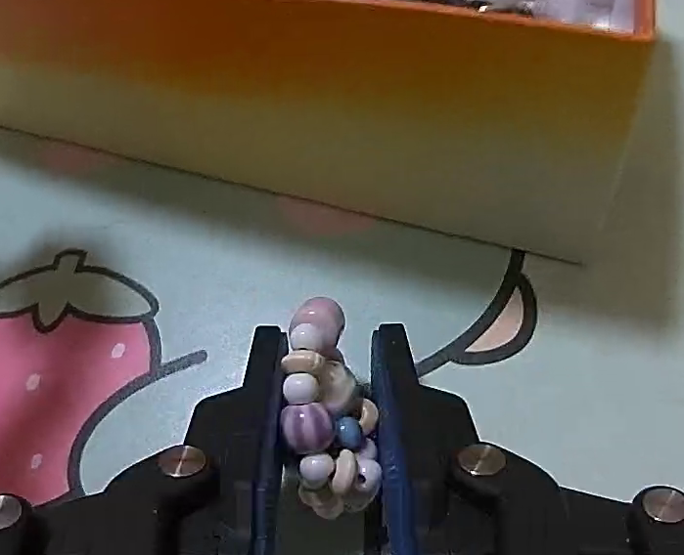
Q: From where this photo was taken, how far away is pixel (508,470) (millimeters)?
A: 79 mm
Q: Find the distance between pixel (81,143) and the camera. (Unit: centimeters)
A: 19.1 cm
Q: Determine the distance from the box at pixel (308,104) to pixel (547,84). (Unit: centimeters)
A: 5.4 cm
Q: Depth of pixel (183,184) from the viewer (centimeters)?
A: 17.8 cm
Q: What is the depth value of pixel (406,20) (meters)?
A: 0.103 m
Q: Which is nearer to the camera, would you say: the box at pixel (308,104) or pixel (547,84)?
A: pixel (547,84)
